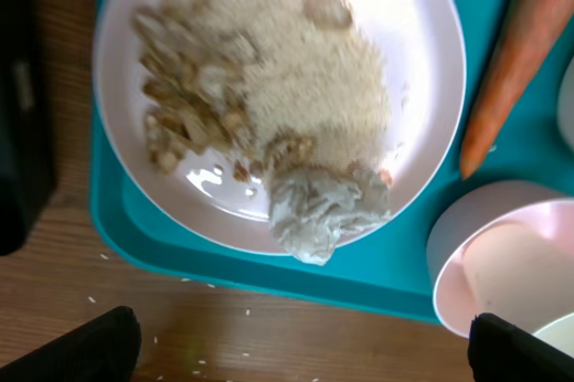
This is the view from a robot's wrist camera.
**Question:** Quick one: lateral offset from the jaws to the carrot? Report lengths in centimetres.
**Answer:** Right by 11 centimetres.

**Question:** Measured only along the gripper's pointing direction, how far away from the fingertips is the carrot? Report lengths in centimetres.
**Answer:** About 12 centimetres.

**Question:** The plate near (212, 203) right of the gripper? Return a boolean.
**Answer:** False

**Question:** Estimate how much forward motion is left before the fingertips draw even with the pink bowl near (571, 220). Report lengths in centimetres.
**Answer:** About 13 centimetres.

**Question:** What forward distance along the approach axis separates the fingertips from the plate near (212, 203)? Report lengths in centimetres.
**Answer:** About 13 centimetres.

**Question:** State the distance between the gripper fingertips and the teal tray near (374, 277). Report lengths in centimetres.
**Answer:** About 20 centimetres.

**Question:** In this wrist-cam shot, is the pink bowl on the left or the right side of the fingers?
**Answer:** Right.

